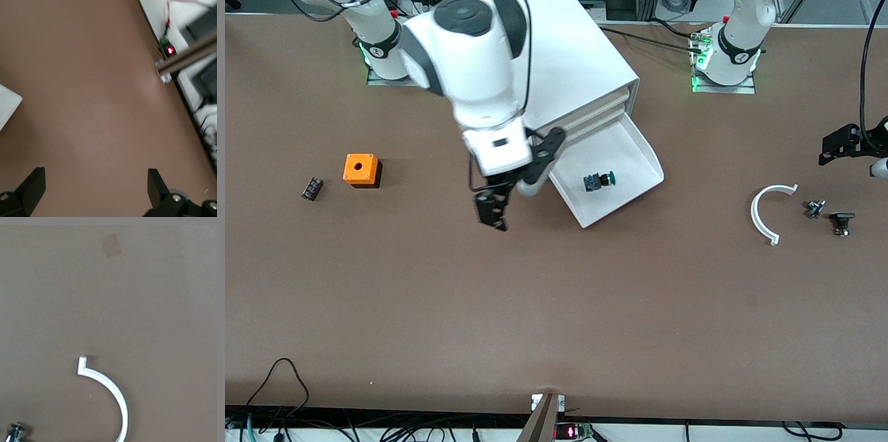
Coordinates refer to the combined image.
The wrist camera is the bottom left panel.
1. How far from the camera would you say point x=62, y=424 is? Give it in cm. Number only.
55.2
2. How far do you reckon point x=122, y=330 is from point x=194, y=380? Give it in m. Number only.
0.136
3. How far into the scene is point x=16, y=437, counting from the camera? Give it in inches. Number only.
21.5
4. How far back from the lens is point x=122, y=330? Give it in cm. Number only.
54.0
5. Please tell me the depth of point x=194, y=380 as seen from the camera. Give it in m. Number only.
0.537
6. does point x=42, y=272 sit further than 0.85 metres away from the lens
No
